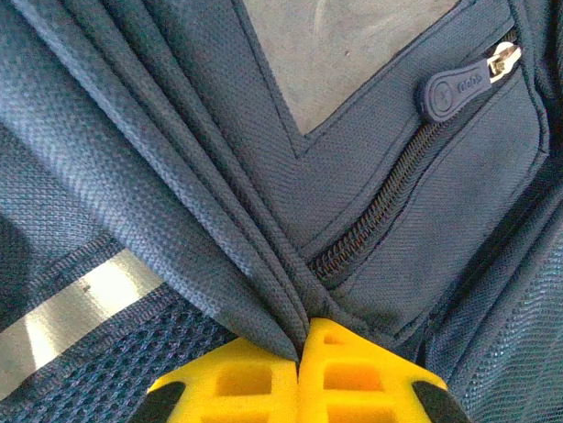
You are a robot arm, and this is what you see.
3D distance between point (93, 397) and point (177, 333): 1.0 in
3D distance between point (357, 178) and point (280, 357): 2.1 in
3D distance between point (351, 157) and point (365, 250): 1.1 in
